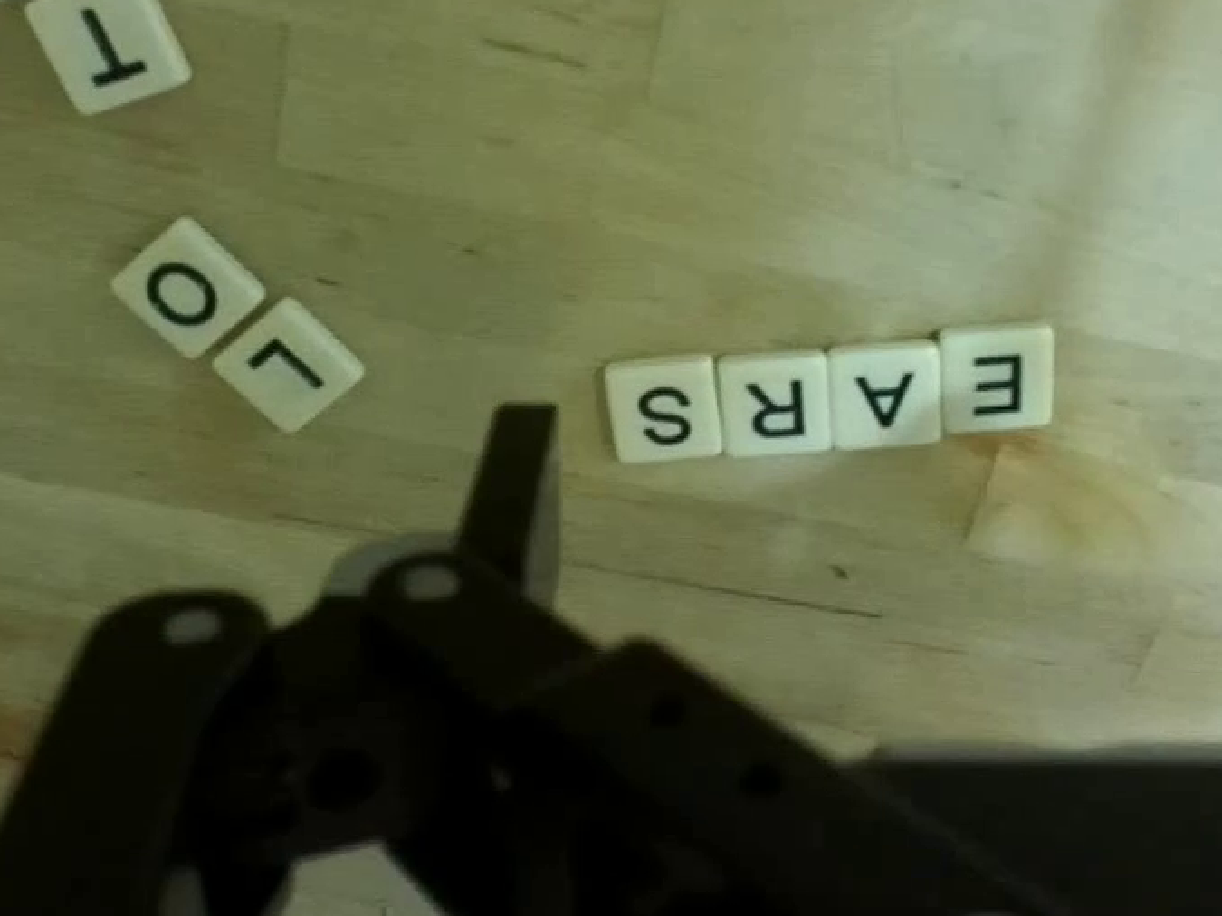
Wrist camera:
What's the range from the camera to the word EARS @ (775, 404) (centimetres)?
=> 22.6
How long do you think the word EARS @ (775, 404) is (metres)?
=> 0.076
